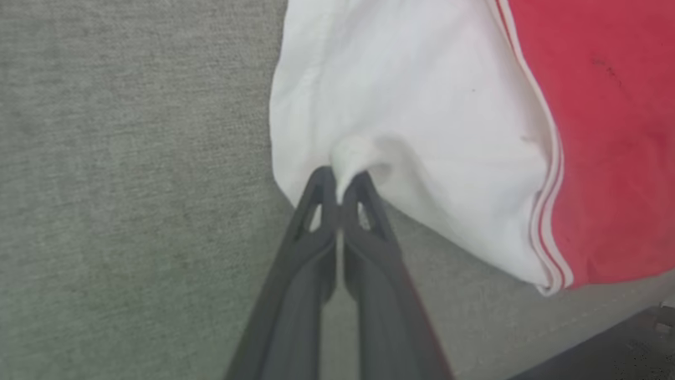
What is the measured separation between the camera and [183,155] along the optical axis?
0.432 ft

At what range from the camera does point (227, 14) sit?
0.456ft

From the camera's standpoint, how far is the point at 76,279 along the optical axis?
12.2cm

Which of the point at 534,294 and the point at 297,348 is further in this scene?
the point at 534,294

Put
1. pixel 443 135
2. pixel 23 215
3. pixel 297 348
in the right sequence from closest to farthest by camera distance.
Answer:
1. pixel 297 348
2. pixel 23 215
3. pixel 443 135

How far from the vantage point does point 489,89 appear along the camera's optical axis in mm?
155

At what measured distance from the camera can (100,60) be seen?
12.7 centimetres

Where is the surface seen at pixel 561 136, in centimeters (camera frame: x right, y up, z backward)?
(9.7, 2.3, -17.0)

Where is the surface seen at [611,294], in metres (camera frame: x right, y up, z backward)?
(0.126, -0.048, -0.184)

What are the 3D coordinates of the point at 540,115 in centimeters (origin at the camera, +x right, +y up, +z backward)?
(8.2, 3.0, -15.8)

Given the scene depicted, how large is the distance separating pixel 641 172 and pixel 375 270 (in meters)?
0.17

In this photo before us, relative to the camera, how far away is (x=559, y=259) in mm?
163

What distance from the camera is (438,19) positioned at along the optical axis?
0.15m

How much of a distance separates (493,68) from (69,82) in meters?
0.15

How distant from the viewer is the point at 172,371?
12.9cm

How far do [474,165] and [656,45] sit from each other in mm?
140

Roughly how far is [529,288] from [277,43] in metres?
0.14

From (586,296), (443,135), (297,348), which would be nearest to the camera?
(297,348)

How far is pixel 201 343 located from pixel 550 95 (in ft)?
0.55

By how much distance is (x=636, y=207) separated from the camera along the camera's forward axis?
0.584 ft

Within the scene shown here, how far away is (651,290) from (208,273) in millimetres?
202

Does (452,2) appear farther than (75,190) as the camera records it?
Yes

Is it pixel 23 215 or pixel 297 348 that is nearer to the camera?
pixel 297 348
